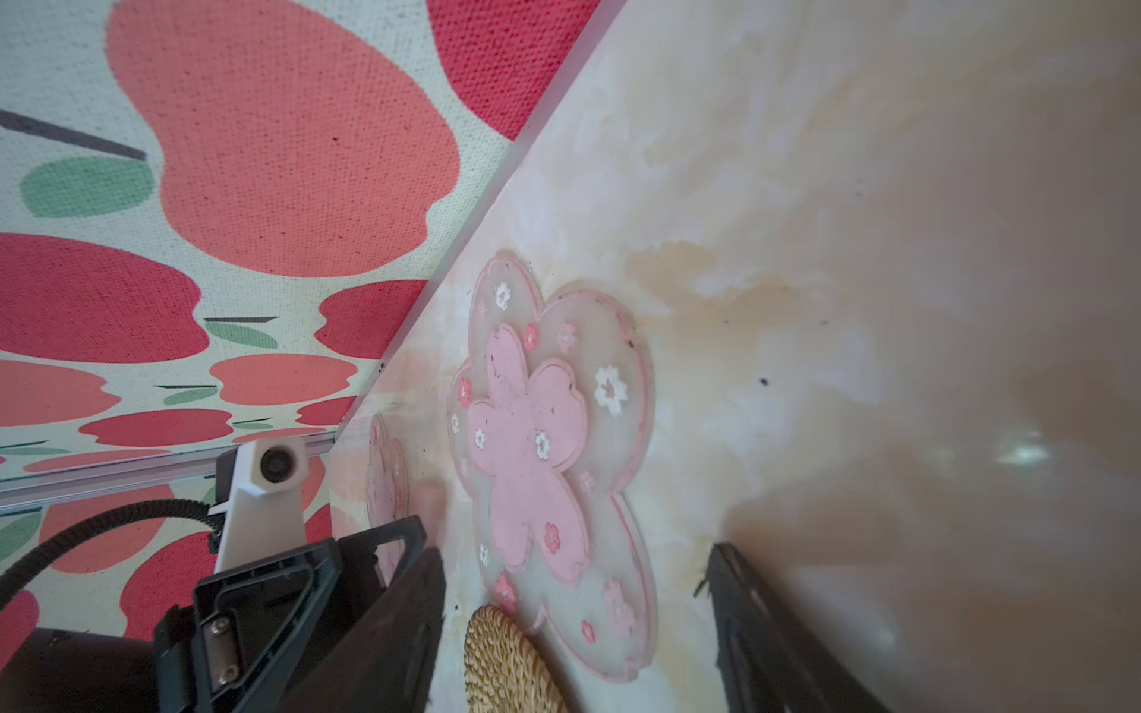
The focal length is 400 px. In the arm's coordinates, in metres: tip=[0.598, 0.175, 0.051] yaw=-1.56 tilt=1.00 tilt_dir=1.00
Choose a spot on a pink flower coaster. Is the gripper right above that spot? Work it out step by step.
Pink flower coaster: at (548, 414)
Spot straight below the gripper: (657, 531)
Offset right in the image ≈ -0.053 m
Offset up in the image ≈ 0.025 m
Image right, in the arm's axes = (cos(yaw), sin(yaw)) = (cos(-1.56), sin(-1.56)) = (0.011, -1.000)
Image up, in the arm's axes = (-sin(yaw), cos(yaw)) = (1.000, 0.011)
Move = offset right × image right + offset up × image up = -0.053 × (0.011, -1.000) + 0.025 × (1.000, 0.011) = (0.024, 0.053) m
Target = tip + move = (0.598, 0.175) + (0.024, 0.053) = (0.622, 0.228) m
Distance to move = √(0.024² + 0.053²) = 0.058 m
Lined up (within 0.02 m)? 0.058 ≥ 0.02, so no
